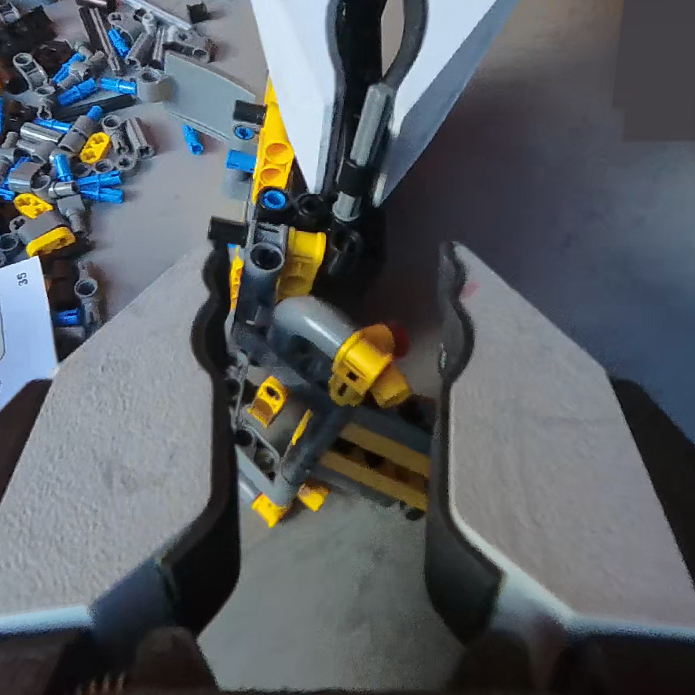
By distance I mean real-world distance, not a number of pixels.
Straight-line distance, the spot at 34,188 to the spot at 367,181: 14.4 centimeters.
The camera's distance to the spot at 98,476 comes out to 7.8 centimeters.
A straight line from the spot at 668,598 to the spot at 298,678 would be 12.0 centimeters long.
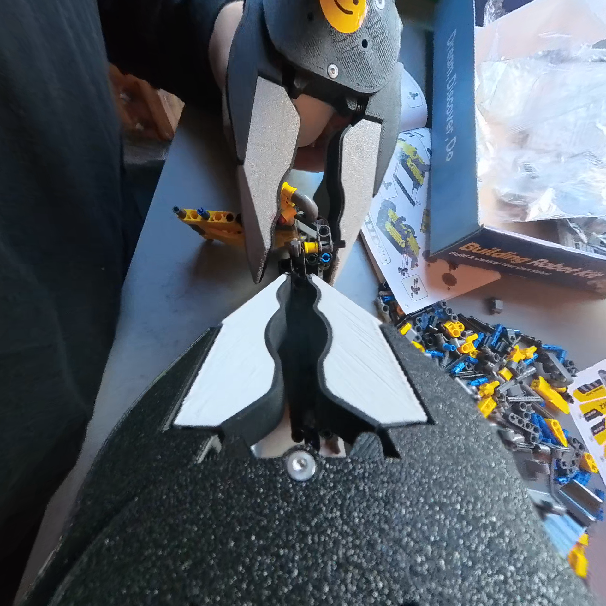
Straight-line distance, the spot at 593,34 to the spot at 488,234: 21.7 centimeters.
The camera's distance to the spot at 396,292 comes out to 22.6 centimeters.
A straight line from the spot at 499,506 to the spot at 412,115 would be 33.4 centimeters long.
